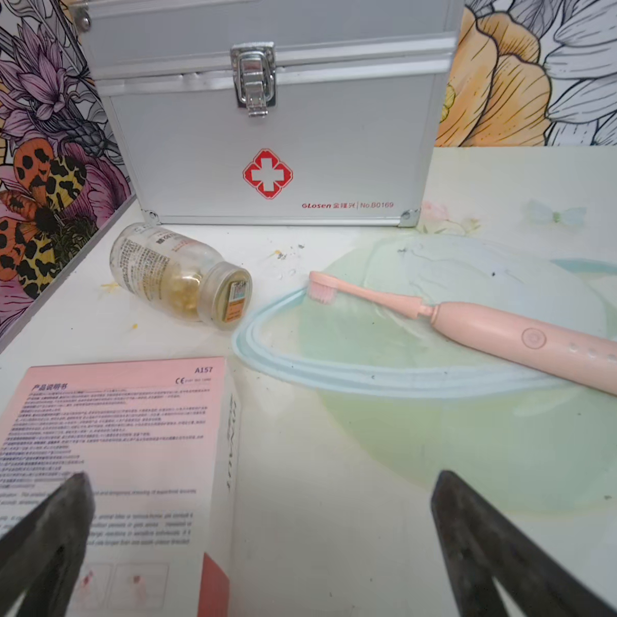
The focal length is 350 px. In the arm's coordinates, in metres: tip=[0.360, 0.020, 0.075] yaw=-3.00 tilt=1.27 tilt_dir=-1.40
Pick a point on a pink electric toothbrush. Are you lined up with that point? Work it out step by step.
Pink electric toothbrush: pixel (585, 363)
Going straight down, the gripper lands at: (285, 557)
Offset right in the picture ≈ 0.152 m
Offset up in the picture ≈ 0.067 m
Picture right, in the arm's axes = (cos(yaw), sin(yaw)) = (cos(-3.00), sin(-3.00)) = (-0.990, -0.141)
Picture up, in the arm's axes = (-sin(yaw), cos(yaw)) = (0.141, -0.990)
Move = offset right × picture right + offset up × picture up = 0.152 × (-0.990, -0.141) + 0.067 × (0.141, -0.990) = (-0.141, -0.088) m
Target = tip + move = (0.360, 0.020) + (-0.141, -0.088) = (0.219, -0.068) m
Length of the move = √((-0.141)² + (-0.088)²) = 0.166 m
Lined up (within 0.02 m)? 0.166 ≥ 0.02, so no
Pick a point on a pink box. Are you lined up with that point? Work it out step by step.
Pink box: pixel (115, 454)
Going straight down, the gripper lands at: (285, 557)
Offset right in the picture ≈ -0.061 m
Offset up in the picture ≈ 0.024 m
Picture right, in the arm's axes = (cos(yaw), sin(yaw)) = (cos(-3.00), sin(-3.00)) = (-0.990, -0.141)
Picture up, in the arm's axes = (-sin(yaw), cos(yaw)) = (0.141, -0.990)
Move = offset right × picture right + offset up × picture up = -0.061 × (-0.990, -0.141) + 0.024 × (0.141, -0.990) = (0.064, -0.015) m
Target = tip + move = (0.360, 0.020) + (0.064, -0.015) = (0.424, 0.005) m
Length of the move = √(0.064² + (-0.015)²) = 0.066 m
Lined up (within 0.02 m)? 0.066 ≥ 0.02, so no
